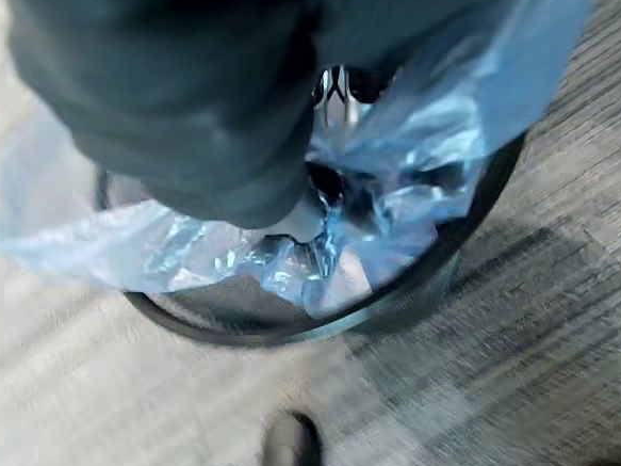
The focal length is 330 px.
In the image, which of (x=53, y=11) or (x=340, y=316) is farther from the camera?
(x=340, y=316)

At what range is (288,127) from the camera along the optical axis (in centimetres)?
6.3

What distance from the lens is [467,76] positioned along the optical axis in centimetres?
8.5

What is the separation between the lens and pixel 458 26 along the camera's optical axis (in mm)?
77

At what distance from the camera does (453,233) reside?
133 millimetres

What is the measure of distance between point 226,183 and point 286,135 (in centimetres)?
1.5

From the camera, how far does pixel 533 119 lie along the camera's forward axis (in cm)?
10.7

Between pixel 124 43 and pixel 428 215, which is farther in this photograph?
pixel 428 215

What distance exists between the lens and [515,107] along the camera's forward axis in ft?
0.32

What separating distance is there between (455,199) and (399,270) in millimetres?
35

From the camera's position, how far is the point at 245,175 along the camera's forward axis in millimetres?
66

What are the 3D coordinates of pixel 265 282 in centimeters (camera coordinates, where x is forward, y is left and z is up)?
(13.8, 1.8, -2.0)

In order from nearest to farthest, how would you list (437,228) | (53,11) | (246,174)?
(53,11) → (246,174) → (437,228)

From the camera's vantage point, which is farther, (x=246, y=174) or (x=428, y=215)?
(x=428, y=215)

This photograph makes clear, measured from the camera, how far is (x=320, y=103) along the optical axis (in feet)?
0.30

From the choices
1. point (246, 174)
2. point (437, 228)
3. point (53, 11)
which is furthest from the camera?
point (437, 228)

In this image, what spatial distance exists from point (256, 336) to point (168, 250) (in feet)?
0.22

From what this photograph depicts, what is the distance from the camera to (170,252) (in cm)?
12.1

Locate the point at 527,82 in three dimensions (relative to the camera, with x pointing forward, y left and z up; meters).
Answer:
(0.092, -0.057, 0.039)

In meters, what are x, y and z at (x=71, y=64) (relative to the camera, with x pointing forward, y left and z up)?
(0.039, 0.029, 0.020)

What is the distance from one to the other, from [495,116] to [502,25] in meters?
0.03

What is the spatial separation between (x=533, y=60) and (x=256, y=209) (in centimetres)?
7.7
